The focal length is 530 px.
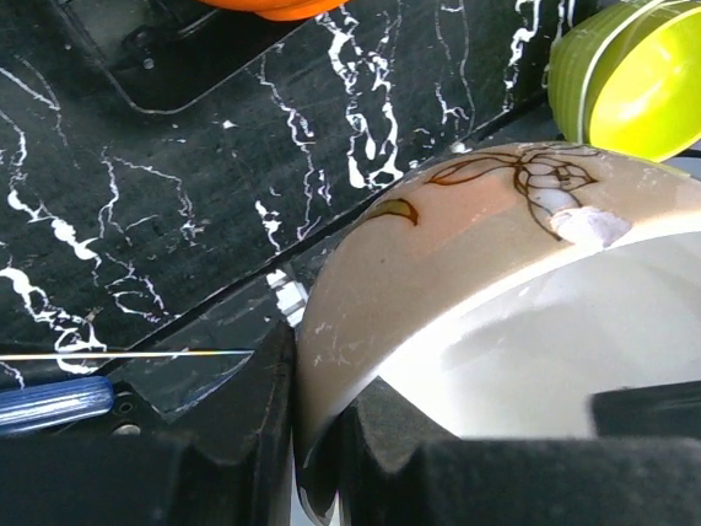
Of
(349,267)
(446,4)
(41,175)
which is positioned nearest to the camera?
(349,267)

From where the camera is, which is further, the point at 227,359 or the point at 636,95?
the point at 636,95

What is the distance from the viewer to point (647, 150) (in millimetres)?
399

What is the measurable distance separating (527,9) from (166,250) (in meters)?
0.274

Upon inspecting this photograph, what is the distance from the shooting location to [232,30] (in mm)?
248

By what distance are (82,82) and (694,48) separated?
1.262 ft

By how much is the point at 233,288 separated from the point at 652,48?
0.330m

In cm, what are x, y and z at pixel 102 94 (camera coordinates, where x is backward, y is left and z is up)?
(-23.1, 11.1, 7.5)

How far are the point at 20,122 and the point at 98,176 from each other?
0.041 meters

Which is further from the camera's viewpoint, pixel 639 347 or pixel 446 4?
pixel 446 4

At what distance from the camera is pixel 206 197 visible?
290 millimetres

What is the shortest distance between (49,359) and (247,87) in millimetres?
185

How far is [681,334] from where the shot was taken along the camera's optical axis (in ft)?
0.472

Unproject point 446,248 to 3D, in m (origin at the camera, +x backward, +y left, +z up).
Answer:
(-0.091, -0.016, 0.002)

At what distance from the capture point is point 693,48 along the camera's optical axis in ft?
1.217

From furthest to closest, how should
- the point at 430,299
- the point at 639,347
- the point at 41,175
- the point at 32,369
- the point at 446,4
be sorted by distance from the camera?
the point at 446,4
the point at 32,369
the point at 41,175
the point at 639,347
the point at 430,299

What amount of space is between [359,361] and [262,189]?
233 mm

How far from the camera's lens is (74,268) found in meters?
0.267

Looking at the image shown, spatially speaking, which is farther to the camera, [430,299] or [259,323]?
[259,323]

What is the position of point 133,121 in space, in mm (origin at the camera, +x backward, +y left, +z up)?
(-244, 102, 67)

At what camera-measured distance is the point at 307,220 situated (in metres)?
0.341

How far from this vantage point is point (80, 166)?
0.242 metres

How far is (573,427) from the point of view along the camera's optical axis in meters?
0.164
